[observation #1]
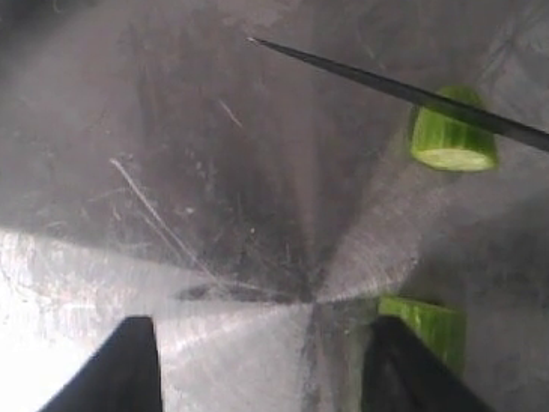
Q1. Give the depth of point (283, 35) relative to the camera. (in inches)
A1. 8.2

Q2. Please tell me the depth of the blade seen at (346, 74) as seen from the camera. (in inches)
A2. 8.2

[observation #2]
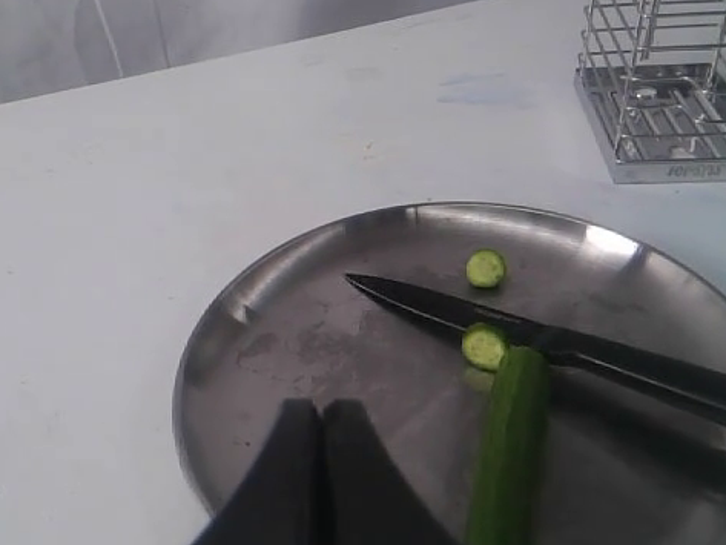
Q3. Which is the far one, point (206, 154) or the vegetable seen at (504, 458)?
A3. point (206, 154)

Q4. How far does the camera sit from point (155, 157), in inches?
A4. 21.7

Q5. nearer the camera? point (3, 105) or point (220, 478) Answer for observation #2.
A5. point (220, 478)

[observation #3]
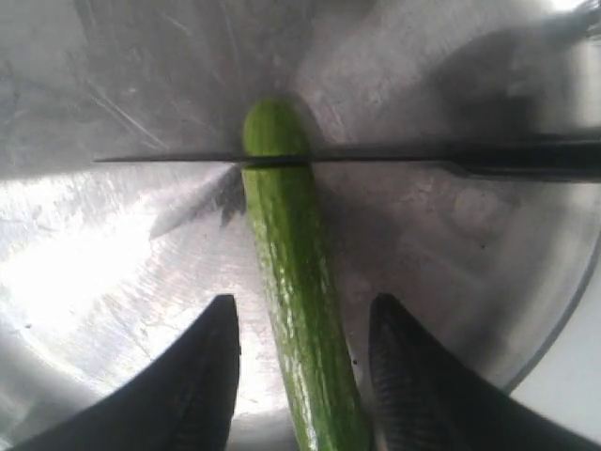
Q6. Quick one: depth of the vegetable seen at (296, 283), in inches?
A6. 5.4

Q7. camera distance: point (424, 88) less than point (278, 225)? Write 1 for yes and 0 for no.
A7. 0

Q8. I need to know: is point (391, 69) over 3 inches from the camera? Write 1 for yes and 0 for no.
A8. 1

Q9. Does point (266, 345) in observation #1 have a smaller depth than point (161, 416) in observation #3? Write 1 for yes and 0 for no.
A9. 0

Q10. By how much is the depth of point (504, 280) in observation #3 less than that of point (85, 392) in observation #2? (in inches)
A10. 7.1

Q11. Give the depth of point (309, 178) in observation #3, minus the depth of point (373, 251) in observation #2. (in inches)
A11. -10.9

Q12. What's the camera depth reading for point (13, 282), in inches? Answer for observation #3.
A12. 6.1

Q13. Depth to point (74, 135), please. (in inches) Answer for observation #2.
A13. 23.5

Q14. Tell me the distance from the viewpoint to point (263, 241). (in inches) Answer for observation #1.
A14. 8.1

